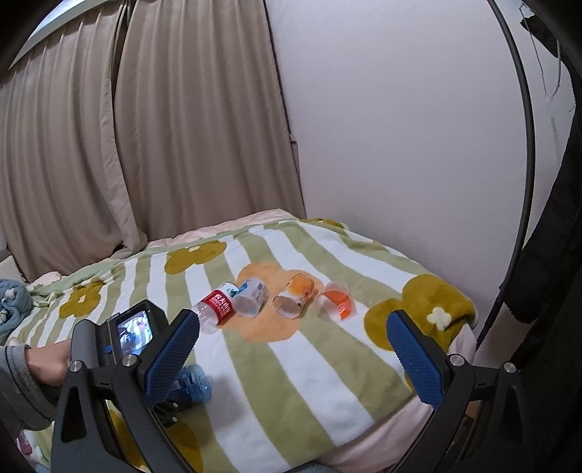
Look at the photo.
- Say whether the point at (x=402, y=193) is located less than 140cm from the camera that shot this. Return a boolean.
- True
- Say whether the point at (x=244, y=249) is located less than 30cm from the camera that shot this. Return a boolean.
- False
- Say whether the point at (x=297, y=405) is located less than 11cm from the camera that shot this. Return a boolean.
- False
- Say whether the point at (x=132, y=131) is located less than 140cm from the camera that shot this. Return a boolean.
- True
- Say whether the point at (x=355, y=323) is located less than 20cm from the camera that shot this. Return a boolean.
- False
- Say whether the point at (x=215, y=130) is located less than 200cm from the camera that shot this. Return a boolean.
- True
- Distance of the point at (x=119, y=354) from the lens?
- The point at (x=119, y=354) is at a depth of 15.2cm.
